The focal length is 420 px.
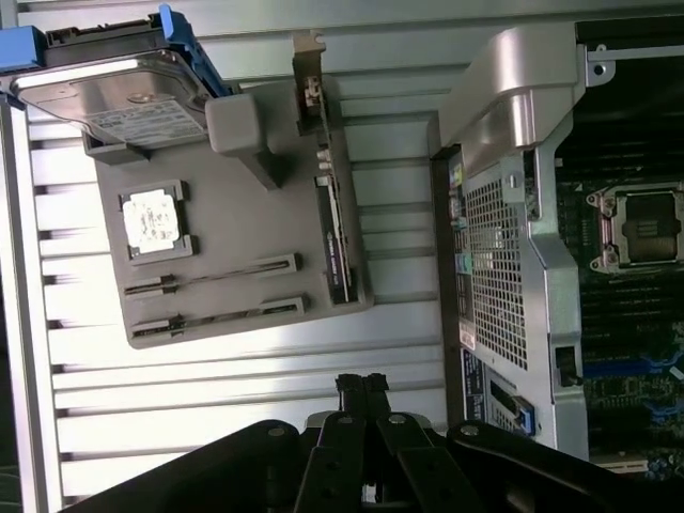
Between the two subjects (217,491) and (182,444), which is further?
(182,444)

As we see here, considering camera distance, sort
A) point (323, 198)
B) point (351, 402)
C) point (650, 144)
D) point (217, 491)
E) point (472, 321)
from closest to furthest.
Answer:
point (217, 491) → point (351, 402) → point (323, 198) → point (472, 321) → point (650, 144)

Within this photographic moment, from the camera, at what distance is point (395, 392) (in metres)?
0.37

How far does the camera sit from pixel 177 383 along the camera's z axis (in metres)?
0.37

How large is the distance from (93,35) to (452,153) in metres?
0.25

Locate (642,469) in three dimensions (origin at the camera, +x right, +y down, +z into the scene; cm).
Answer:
(25.2, 17.3, 34.7)

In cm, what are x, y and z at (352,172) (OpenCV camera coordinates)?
(1.0, -7.9, 37.1)

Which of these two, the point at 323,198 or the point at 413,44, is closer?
the point at 323,198

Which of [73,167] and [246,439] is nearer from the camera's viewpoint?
[246,439]

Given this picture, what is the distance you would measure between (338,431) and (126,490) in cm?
4.6

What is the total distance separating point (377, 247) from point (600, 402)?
23.4 centimetres

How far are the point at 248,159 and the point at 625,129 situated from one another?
31.6 cm

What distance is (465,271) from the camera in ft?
1.09

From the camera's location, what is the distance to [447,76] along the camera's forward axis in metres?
0.37

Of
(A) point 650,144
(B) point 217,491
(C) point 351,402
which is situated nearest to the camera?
(B) point 217,491

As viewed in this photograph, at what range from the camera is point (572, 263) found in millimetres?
205

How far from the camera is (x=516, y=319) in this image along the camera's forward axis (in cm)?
24.1

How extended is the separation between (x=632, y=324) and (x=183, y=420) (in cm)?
40.0

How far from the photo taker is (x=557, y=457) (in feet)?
0.29

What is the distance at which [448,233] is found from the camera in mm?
354

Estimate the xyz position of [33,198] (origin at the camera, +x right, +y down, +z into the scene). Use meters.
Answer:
(-0.271, -0.056, 0.368)

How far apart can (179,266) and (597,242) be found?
0.36 metres

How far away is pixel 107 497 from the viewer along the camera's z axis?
2.93 inches
